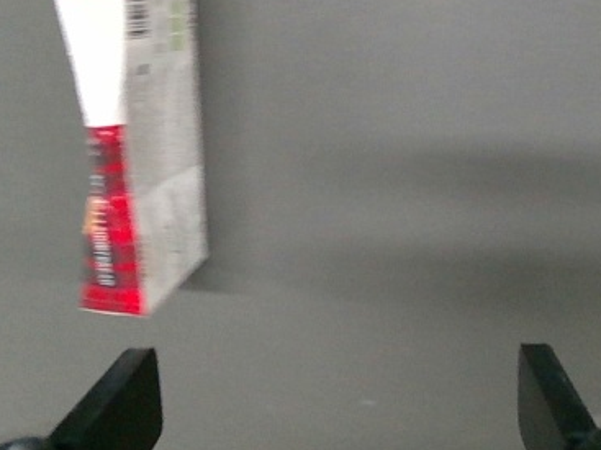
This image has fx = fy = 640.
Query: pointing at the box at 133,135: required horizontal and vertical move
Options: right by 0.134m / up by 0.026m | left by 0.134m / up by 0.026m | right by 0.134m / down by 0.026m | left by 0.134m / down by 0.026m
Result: left by 0.134m / up by 0.026m
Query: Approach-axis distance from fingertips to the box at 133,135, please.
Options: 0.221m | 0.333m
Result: 0.221m
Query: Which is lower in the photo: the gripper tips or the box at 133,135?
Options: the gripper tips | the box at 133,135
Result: the gripper tips
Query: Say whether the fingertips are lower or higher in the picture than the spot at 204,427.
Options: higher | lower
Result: higher
